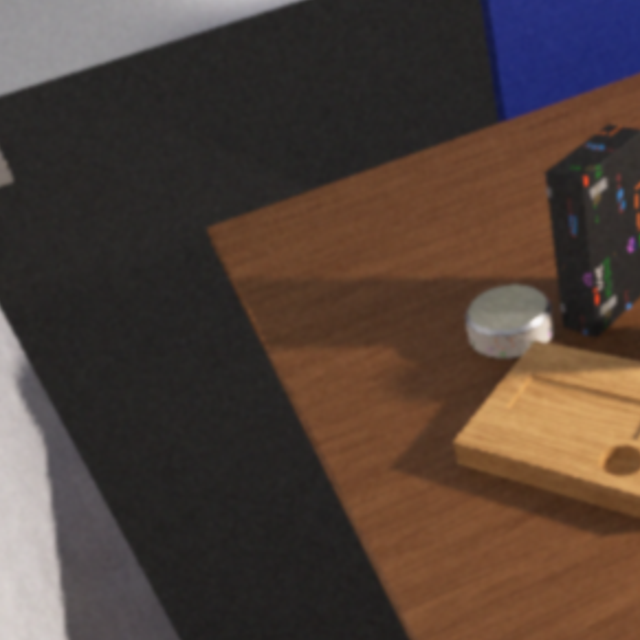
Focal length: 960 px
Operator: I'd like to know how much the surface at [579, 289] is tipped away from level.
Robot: 90 degrees.
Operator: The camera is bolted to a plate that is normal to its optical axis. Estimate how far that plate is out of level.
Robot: 58 degrees.
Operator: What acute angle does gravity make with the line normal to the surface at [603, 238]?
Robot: 90 degrees.
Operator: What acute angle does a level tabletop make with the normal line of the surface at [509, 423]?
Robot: 89 degrees.
